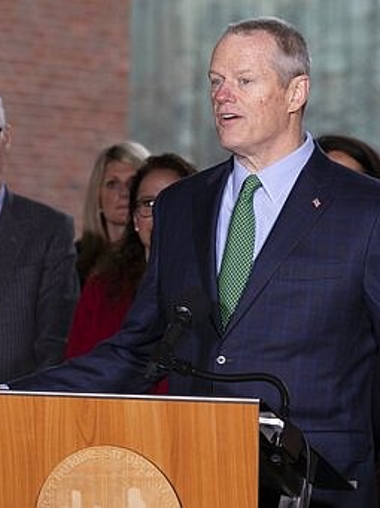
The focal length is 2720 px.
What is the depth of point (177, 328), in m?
5.250
